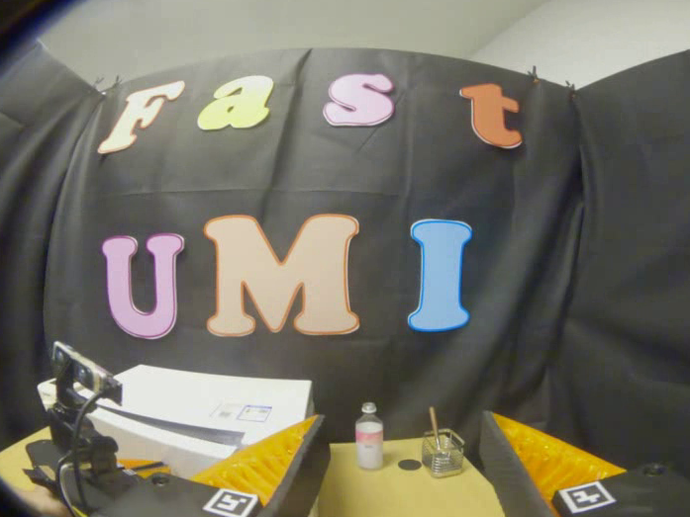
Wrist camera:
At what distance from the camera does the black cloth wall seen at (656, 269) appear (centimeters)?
About 47.6 centimeters
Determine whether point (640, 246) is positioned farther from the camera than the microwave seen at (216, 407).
Yep
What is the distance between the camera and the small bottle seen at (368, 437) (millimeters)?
About 571 millimeters
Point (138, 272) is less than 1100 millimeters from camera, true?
Yep
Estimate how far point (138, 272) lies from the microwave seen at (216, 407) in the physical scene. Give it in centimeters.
About 48.9 centimeters
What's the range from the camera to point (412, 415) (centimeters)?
About 71.3 centimeters
